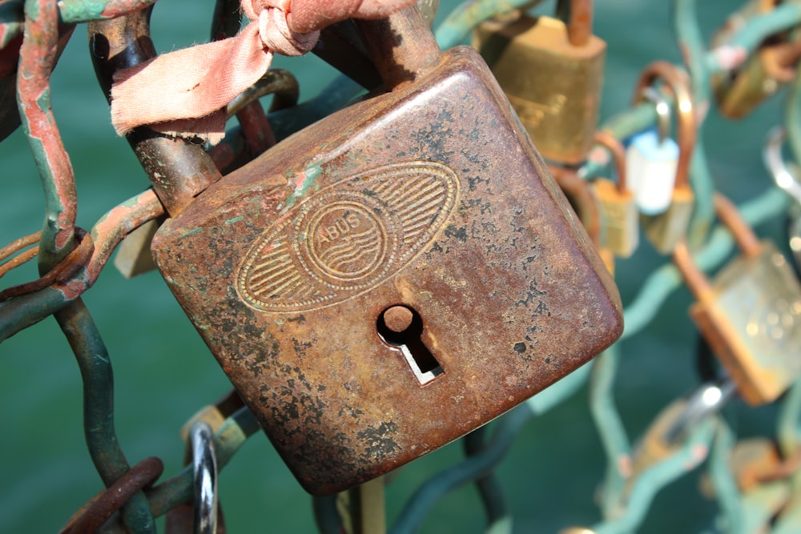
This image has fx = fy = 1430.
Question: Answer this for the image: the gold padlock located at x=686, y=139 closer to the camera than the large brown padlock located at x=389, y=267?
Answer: No

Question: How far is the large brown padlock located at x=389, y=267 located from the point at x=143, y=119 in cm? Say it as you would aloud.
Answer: Five centimetres

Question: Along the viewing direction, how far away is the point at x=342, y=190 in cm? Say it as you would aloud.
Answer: Twenty-five centimetres

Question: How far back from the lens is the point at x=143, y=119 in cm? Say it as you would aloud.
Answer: Twenty-five centimetres

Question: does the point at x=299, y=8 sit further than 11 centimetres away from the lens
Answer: Yes

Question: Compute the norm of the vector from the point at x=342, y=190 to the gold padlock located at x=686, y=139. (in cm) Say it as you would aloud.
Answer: Seventeen centimetres

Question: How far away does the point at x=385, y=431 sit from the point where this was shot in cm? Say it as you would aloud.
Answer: Twenty-seven centimetres

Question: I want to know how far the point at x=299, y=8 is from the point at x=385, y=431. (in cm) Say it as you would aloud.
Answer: Eight centimetres

